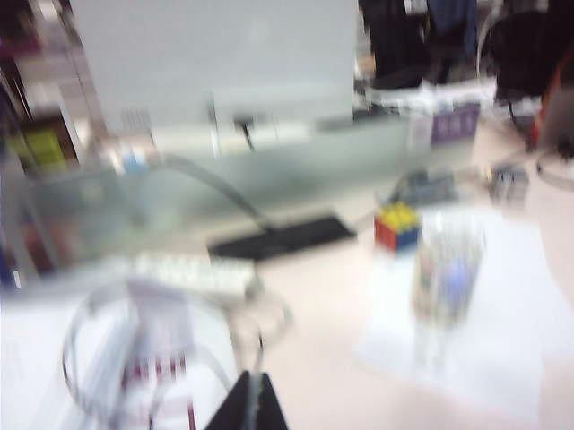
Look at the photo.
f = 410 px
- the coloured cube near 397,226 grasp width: 2.9 inches.
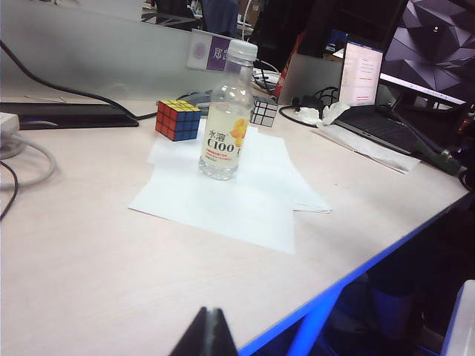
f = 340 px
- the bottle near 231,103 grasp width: 2.3 inches.
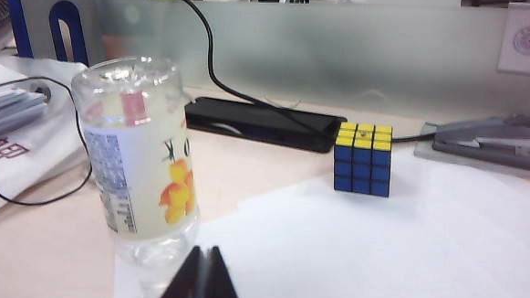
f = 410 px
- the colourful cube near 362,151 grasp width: 2.2 inches.
